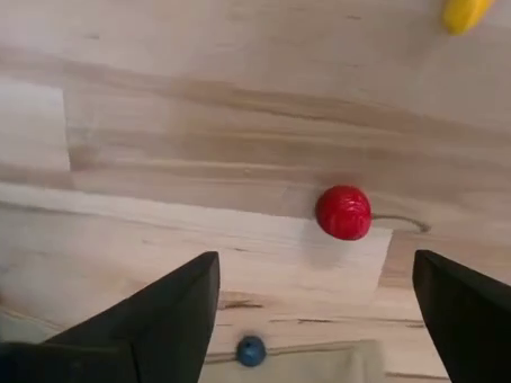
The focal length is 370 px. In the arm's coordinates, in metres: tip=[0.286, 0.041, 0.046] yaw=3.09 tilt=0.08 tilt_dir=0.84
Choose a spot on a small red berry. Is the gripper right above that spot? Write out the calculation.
Small red berry: at (343, 213)
Where the gripper would land: (318, 202)
Gap right in the image ≈ 0.010 m
Gap up in the image ≈ -0.001 m
Image right, in the arm's axes = (cos(yaw), sin(yaw)) = (cos(3.09), sin(3.09)) = (-0.999, 0.052)
Image up, in the arm's axes = (-sin(yaw), cos(yaw)) = (-0.052, -0.999)
Move = gap right × image right + gap up × image up = 0.010 × (-0.999, 0.052) + (-0.001) × (-0.052, -0.999) = (-0.010, 0.002) m
Goal = tip + move = (0.286, 0.041) + (-0.010, 0.002) = (0.276, 0.043) m
Distance to move = √((-0.010)² + 0.002²) = 0.010 m
Lined up (within 0.02 m)? 0.010 < 0.02, so yes
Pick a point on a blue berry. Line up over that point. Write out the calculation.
Blue berry: at (250, 352)
Where the gripper would land: (318, 202)
Gap right in the image ≈ -0.032 m
Gap up in the image ≈ -0.081 m
Image right, in the arm's axes = (cos(yaw), sin(yaw)) = (cos(3.09), sin(3.09)) = (-0.999, 0.052)
Image up, in the arm's axes = (-sin(yaw), cos(yaw)) = (-0.052, -0.999)
Move = gap right × image right + gap up × image up = -0.032 × (-0.999, 0.052) + (-0.081) × (-0.052, -0.999) = (0.036, 0.079) m
Goal = tip + move = (0.286, 0.041) + (0.036, 0.079) = (0.322, 0.120) m
Distance to move = √(0.036² + 0.079²) = 0.087 m
Already lined up (within 0.02 m)? 0.087 ≥ 0.02, so no
